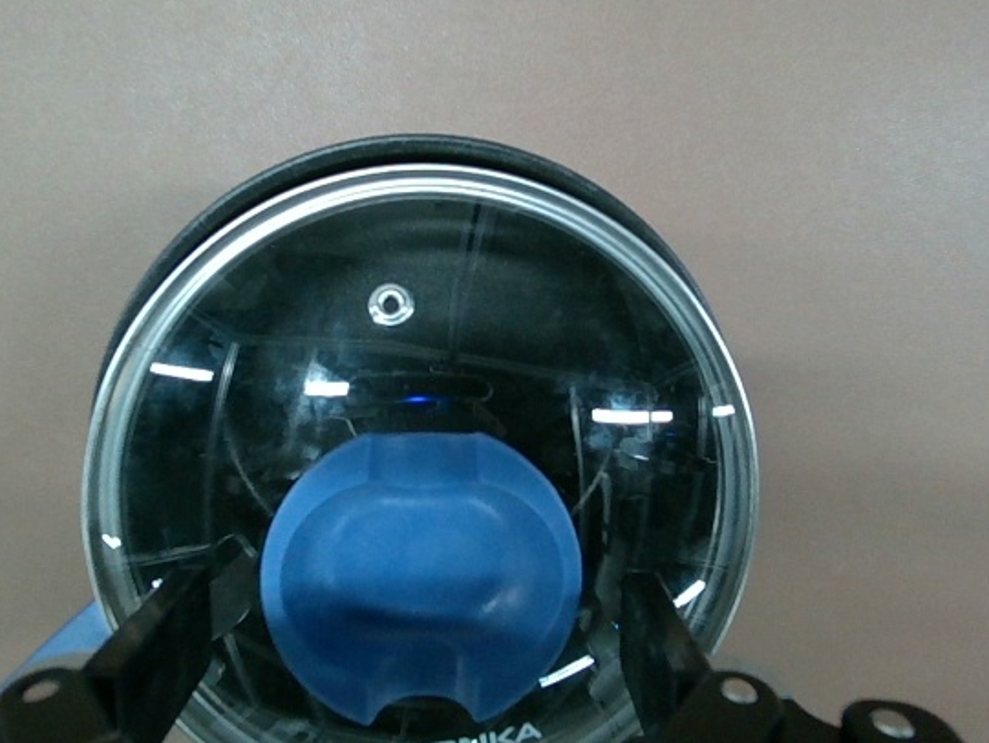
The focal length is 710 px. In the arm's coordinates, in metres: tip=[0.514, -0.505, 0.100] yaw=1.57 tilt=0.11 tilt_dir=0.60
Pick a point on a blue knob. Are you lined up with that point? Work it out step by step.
Blue knob: at (421, 549)
Going straight down, the gripper lands at: (418, 585)
Offset right in the image ~ 0.002 m
Offset up in the image ~ 0.023 m
Image right, in the arm's axes = (cos(yaw), sin(yaw)) = (cos(1.57), sin(1.57)) = (0.001, 1.000)
Image up, in the arm's axes = (-sin(yaw), cos(yaw)) = (-1.000, 0.001)
Move = offset right * image right + offset up * image up = 0.002 * (0.001, 1.000) + 0.023 * (-1.000, 0.001) = (-0.023, 0.002) m
Goal = tip + move = (0.514, -0.505) + (-0.023, 0.002) = (0.491, -0.503) m
Distance to move = sqrt((-0.023)**2 + 0.002**2) = 0.023 m
Lined up (within 0.02 m)? 0.023 >= 0.02, so no
